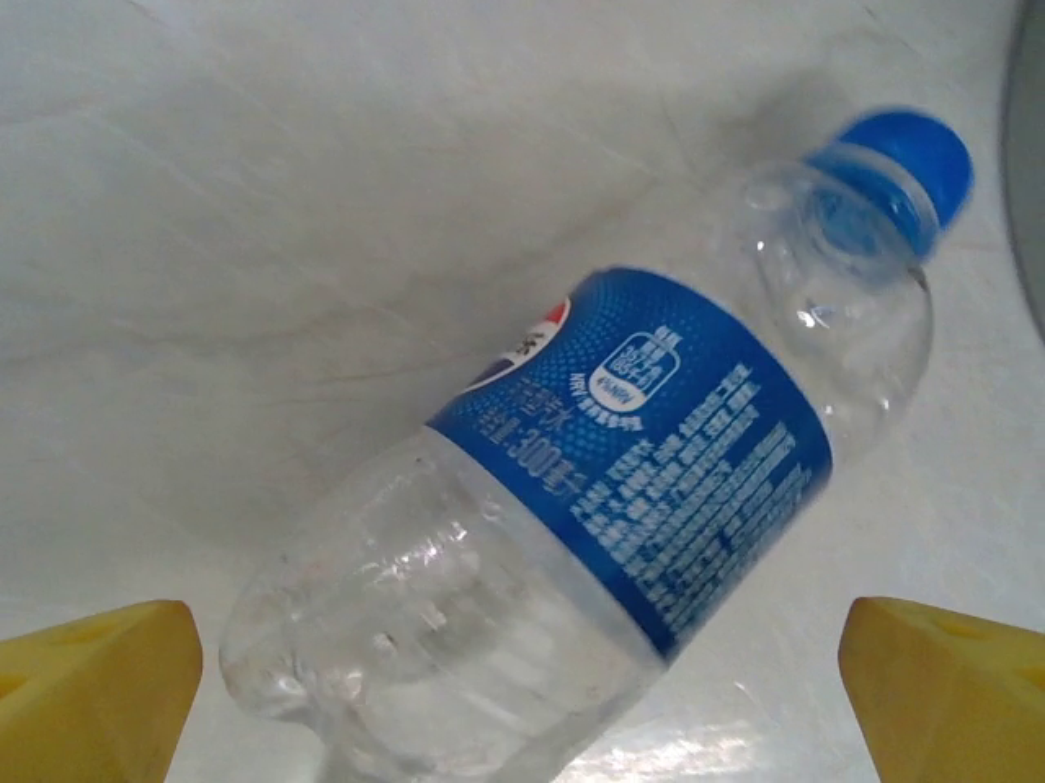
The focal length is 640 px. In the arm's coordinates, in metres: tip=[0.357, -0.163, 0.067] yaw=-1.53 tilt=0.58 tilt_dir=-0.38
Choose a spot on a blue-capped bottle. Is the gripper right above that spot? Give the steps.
Blue-capped bottle: pixel (495, 586)
Spot straight below the gripper: (518, 635)
Gap right in the image ≈ -0.004 m
Gap up in the image ≈ 0.008 m
Image right, in the arm's axes = (cos(yaw), sin(yaw)) = (cos(-1.53), sin(-1.53)) = (0.041, -0.999)
Image up, in the arm's axes = (-sin(yaw), cos(yaw)) = (0.999, 0.041)
Move = gap right × image right + gap up × image up = -0.004 × (0.041, -0.999) + 0.008 × (0.999, 0.041) = (0.008, 0.004) m
New position = tip + move = (0.357, -0.163) + (0.008, 0.004) = (0.365, -0.159) m
Distance to move = √(0.008² + 0.004²) = 0.009 m
Lined up (within 0.02 m)? 0.009 < 0.02, so yes
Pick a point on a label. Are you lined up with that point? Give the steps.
Label: pixel (640, 423)
Spot straight below the gripper: (518, 635)
Gap right in the image ≈ 0.016 m
Gap up in the image ≈ 0.030 m
Image right, in the arm's axes = (cos(yaw), sin(yaw)) = (cos(-1.53), sin(-1.53)) = (0.041, -0.999)
Image up, in the arm's axes = (-sin(yaw), cos(yaw)) = (0.999, 0.041)
Move = gap right × image right + gap up × image up = 0.016 × (0.041, -0.999) + 0.030 × (0.999, 0.041) = (0.031, -0.015) m
New position = tip + move = (0.357, -0.163) + (0.031, -0.015) = (0.388, -0.178) m
Distance to move = √(0.031² + (-0.015)²) = 0.034 m
Lined up (within 0.02 m)? 0.034 ≥ 0.02, so no
